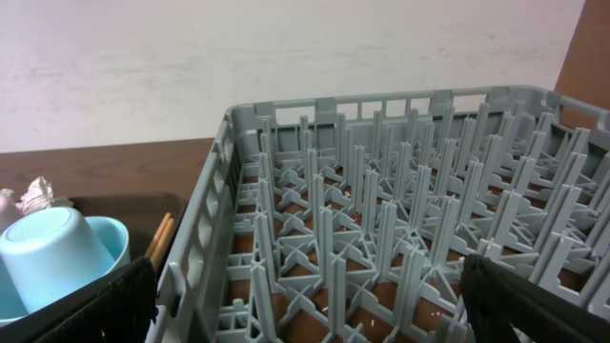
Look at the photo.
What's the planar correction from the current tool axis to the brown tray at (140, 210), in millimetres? left 218, down 149
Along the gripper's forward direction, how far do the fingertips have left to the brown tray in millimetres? 279
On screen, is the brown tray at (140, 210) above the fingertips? yes
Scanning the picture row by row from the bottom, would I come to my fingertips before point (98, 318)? no
